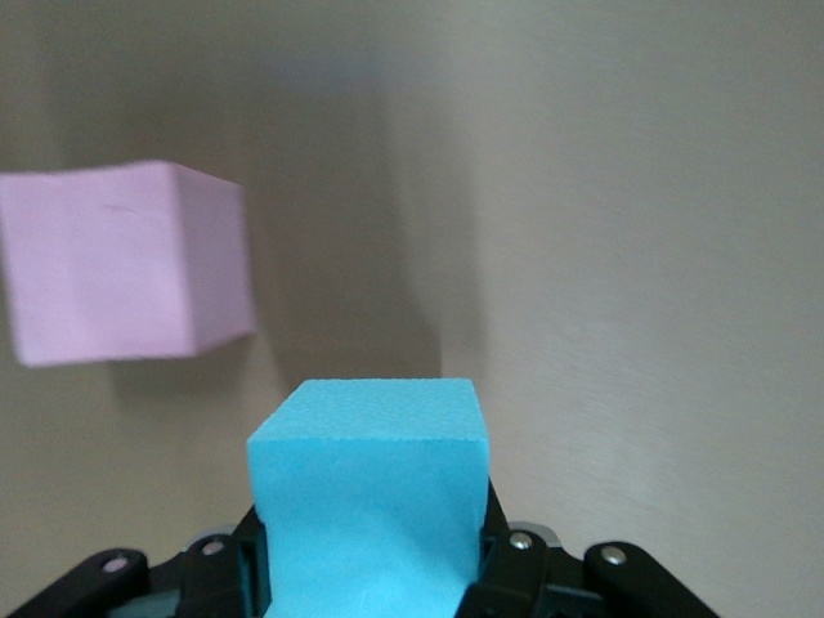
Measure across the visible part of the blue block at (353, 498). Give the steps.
Actual size ≈ 5.5 cm
Edges: (254, 498), (486, 498)
Apparent size = 486 - 254 = 232 px
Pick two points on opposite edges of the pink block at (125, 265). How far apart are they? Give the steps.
Actual size ≈ 6.2 cm
Edges: (117, 166), (134, 359)
Apparent size = √((134 - 117)² + (359 - 166)²) = 194 px
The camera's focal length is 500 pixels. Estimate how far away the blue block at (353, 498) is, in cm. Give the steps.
Depth = focal length · actual size / apparent size = 500 · 5.5 / 232 = 11.9 cm
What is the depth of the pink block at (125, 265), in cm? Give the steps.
Depth = focal length · actual size / apparent size = 500 · 6.2 / 194 = 16.0 cm
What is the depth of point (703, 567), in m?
0.214
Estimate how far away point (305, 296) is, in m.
0.216
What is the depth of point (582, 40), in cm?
19.3
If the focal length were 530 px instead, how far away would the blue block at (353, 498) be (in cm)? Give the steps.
Depth = focal length · actual size / apparent size = 530 · 5.5 / 232 = 12.6 cm
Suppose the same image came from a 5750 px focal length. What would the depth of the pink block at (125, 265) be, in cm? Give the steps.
Depth = focal length · actual size / apparent size = 5750 · 6.2 / 194 = 183.8 cm
